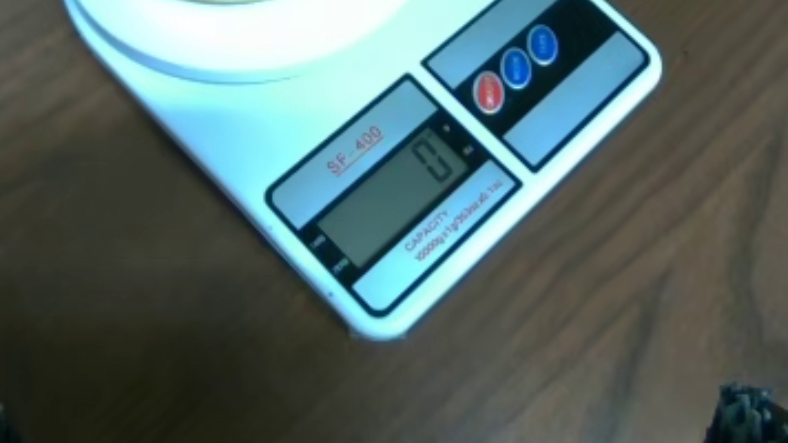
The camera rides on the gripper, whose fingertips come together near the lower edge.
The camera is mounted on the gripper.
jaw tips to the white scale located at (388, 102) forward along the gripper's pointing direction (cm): 16.2
